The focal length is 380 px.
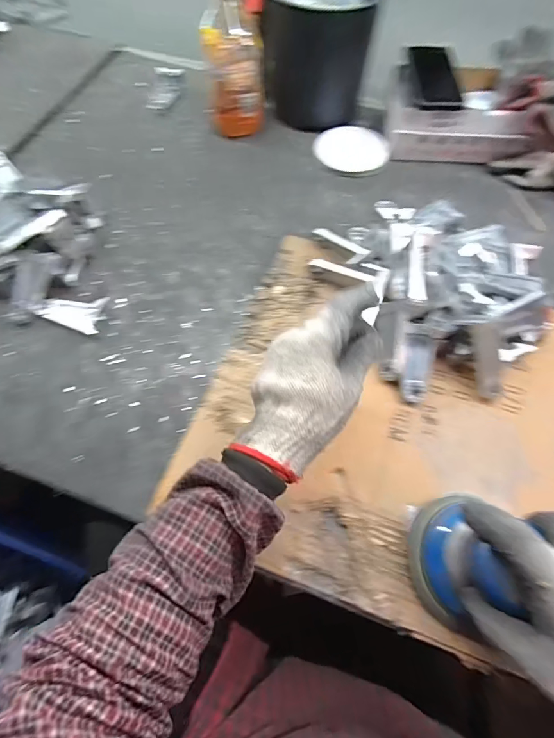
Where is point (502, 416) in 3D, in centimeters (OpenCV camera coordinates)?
(26.3, 5.6, 44.7)

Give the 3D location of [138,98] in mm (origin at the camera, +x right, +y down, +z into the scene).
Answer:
(-266, -519, 735)

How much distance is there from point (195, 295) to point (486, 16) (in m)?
0.790

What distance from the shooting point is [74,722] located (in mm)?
211

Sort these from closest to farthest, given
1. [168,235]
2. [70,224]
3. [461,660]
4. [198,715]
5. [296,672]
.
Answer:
[461,660] → [198,715] → [296,672] → [70,224] → [168,235]

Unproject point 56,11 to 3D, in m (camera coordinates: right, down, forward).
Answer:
(-0.529, -0.856, 0.919)

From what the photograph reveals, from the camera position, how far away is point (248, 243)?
0.568 metres

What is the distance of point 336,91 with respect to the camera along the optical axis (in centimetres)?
67.0

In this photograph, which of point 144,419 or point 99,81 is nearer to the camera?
point 144,419

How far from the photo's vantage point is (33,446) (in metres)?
0.425

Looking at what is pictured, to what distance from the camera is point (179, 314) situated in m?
0.509

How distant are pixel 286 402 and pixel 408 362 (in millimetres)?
213

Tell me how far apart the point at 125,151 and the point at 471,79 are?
2.003 feet

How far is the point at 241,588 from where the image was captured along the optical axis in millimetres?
295

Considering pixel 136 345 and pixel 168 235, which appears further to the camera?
pixel 168 235

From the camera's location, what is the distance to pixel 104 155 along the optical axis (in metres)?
0.662

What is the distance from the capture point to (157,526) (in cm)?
27.2

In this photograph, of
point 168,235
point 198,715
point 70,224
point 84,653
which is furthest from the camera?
point 168,235

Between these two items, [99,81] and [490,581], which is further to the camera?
[99,81]

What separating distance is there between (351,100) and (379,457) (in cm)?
63.1

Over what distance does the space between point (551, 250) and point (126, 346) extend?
613 mm

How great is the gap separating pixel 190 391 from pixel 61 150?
20.72 inches

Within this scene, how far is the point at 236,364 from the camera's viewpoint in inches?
18.51
